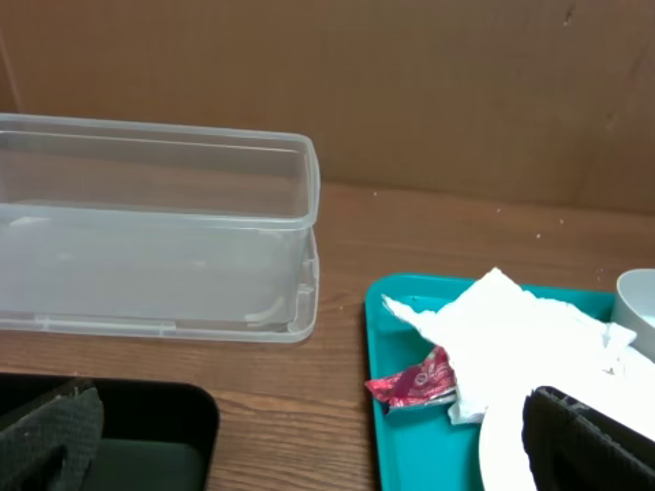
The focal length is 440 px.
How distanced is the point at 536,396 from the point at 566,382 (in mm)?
247

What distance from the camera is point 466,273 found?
45.1 cm

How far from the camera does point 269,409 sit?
0.284m

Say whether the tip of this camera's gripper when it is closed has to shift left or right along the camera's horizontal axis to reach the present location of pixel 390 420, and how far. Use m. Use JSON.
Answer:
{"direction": "right", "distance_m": 0.044}

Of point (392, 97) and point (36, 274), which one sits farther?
point (392, 97)

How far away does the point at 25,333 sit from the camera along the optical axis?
0.320 m

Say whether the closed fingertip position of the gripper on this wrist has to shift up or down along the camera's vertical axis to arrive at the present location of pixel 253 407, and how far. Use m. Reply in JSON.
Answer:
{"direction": "down", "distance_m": 0.071}

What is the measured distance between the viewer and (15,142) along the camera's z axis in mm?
437

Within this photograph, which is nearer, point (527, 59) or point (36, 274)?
point (36, 274)

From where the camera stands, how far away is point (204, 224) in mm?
277

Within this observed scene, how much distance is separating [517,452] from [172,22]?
0.571 metres

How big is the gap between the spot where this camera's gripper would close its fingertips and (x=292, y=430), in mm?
196

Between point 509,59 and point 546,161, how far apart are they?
147 mm

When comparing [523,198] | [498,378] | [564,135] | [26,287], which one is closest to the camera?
[498,378]

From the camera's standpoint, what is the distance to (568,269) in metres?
0.476

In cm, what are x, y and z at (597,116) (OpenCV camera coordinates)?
(33.7, -16.1, 55.9)

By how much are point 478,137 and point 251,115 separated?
30.0cm

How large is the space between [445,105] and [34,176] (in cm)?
48.3

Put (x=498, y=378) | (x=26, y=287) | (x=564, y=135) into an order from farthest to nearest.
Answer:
(x=564, y=135) > (x=26, y=287) > (x=498, y=378)

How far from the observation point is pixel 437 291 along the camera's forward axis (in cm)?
40.4

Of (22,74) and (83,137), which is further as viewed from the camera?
(22,74)

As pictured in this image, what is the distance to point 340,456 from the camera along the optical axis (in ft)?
0.859

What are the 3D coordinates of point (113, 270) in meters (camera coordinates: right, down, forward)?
(-0.152, 0.018, 0.309)

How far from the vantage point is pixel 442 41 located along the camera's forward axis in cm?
52.5

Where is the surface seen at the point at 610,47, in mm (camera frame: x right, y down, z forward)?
(328, -230, 518)

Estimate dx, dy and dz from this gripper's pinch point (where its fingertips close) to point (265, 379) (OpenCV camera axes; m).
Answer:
(-0.040, 0.059, 0.210)

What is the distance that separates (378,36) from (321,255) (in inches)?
10.93
